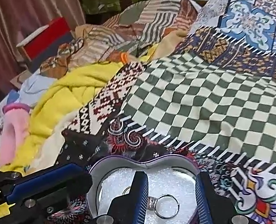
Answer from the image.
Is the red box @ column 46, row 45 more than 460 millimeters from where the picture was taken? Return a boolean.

True

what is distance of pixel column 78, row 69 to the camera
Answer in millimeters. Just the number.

451

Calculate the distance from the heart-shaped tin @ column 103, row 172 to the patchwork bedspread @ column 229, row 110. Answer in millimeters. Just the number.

143

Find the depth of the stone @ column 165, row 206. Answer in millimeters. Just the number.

165

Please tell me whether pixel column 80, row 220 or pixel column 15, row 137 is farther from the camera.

pixel column 15, row 137

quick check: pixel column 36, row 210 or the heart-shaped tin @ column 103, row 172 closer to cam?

pixel column 36, row 210

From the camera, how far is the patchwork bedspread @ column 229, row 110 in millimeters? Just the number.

220

